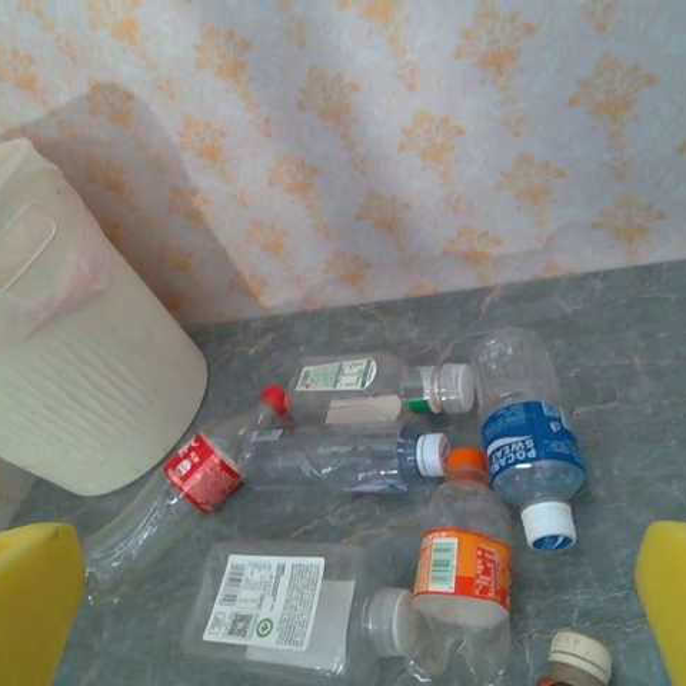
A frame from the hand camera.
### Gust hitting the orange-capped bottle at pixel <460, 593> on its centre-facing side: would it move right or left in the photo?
right

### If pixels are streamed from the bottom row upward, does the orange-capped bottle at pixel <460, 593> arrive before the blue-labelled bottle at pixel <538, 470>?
yes

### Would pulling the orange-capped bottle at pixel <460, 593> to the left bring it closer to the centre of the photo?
yes

